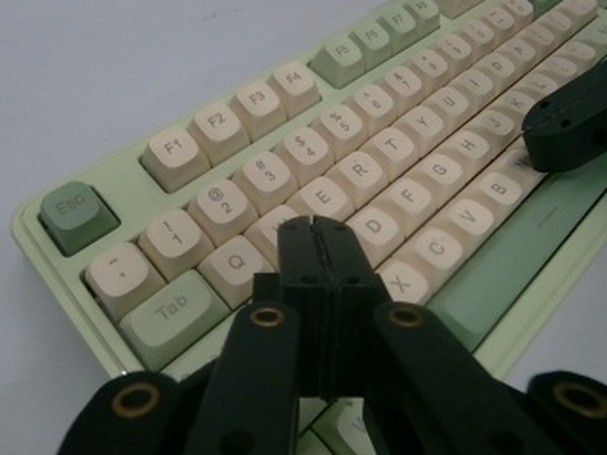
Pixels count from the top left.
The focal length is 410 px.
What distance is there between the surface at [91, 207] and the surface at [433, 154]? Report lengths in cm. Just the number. 12.2
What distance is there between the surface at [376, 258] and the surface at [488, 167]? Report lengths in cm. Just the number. 6.7
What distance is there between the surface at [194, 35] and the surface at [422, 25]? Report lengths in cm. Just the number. 12.5
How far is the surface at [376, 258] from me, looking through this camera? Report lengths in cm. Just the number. 13.4
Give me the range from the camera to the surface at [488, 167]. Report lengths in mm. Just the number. 166
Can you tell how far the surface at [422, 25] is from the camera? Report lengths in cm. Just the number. 19.7
